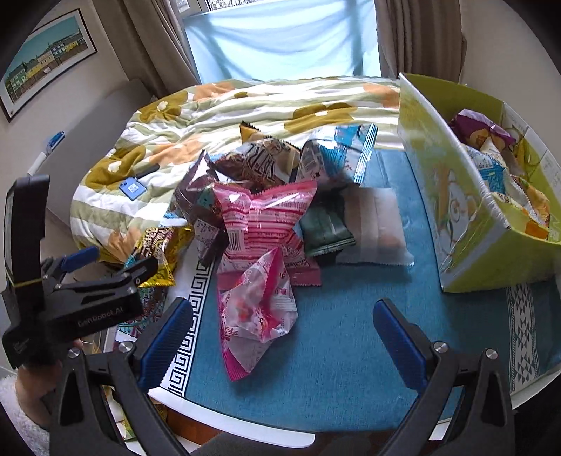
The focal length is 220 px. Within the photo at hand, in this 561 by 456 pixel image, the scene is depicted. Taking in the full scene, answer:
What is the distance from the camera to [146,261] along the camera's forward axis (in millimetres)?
155

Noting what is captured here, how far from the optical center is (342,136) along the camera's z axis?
0.21 m

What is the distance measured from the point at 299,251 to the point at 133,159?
889 mm

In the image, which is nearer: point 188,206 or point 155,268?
point 155,268

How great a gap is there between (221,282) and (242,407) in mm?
139

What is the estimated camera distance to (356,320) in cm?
18.4

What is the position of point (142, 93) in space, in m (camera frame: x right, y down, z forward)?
(-0.926, -0.975, 0.952)

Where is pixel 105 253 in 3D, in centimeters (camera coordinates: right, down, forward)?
(-69.3, 5.2, 63.6)

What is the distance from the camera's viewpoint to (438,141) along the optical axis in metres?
0.16

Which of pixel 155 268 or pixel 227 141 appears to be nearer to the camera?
pixel 155 268

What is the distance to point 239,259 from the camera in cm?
20.4

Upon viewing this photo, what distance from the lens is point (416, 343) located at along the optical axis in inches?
2.64

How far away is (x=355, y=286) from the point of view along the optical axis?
0.20 m

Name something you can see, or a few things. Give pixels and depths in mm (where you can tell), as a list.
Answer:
- window (281,39)
- pink snack packet (261,225): 188 mm

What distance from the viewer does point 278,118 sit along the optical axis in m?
0.73

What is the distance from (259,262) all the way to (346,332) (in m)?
0.10

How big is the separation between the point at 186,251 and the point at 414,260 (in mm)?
281

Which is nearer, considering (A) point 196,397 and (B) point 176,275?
(A) point 196,397
